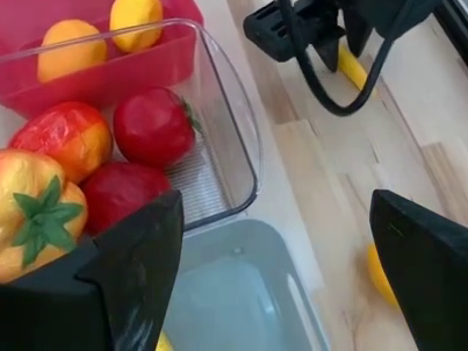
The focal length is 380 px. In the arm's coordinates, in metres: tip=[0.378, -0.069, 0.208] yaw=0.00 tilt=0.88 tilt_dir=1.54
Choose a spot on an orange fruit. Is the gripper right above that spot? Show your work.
Orange fruit: pixel (73, 58)
Where the gripper would land: (247, 303)
Error right in the image ≈ -0.150 m
Error up in the image ≈ 0.187 m
Image right, in the arm's axes = (cos(yaw), sin(yaw)) = (cos(0.00), sin(0.00)) = (1.000, 0.000)
Image up, in the arm's axes = (-sin(yaw), cos(yaw)) = (0.000, 1.000)
Move = error right * image right + error up * image up = -0.150 * (1.000, 0.000) + 0.187 * (0.000, 1.000) = (-0.150, 0.187) m
Goal = tip + move = (0.378, -0.069) + (-0.150, 0.187) = (0.228, 0.118) m
Length of the move = sqrt((-0.150)^2 + 0.187^2) = 0.240 m
Lined up (within 0.02 m)? 0.240 >= 0.02, so no
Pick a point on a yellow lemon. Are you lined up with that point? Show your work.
Yellow lemon: pixel (136, 7)
Where the gripper would land: (247, 303)
Error right in the image ≈ -0.106 m
Error up in the image ≈ 0.252 m
Image right, in the arm's axes = (cos(yaw), sin(yaw)) = (cos(0.00), sin(0.00)) = (1.000, 0.000)
Image up, in the arm's axes = (-sin(yaw), cos(yaw)) = (0.000, 1.000)
Move = error right * image right + error up * image up = -0.106 * (1.000, 0.000) + 0.252 * (0.000, 1.000) = (-0.106, 0.252) m
Goal = tip + move = (0.378, -0.069) + (-0.106, 0.252) = (0.272, 0.183) m
Length of the move = sqrt((-0.106)^2 + 0.252^2) = 0.273 m
Lined up (within 0.02 m)? 0.273 >= 0.02, so no
